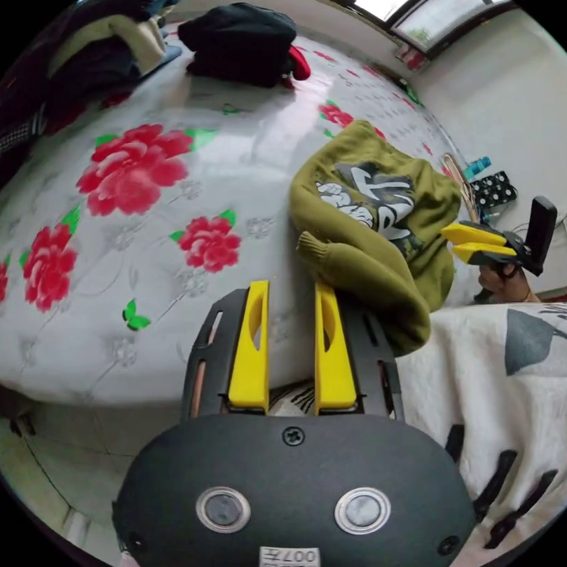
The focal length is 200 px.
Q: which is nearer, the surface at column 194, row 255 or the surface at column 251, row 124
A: surface at column 194, row 255
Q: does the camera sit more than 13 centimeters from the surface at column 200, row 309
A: yes
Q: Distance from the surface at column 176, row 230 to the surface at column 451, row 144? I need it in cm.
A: 189.5
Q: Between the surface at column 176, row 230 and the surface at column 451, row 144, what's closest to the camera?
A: surface at column 176, row 230
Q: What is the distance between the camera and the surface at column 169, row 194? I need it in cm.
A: 24.1
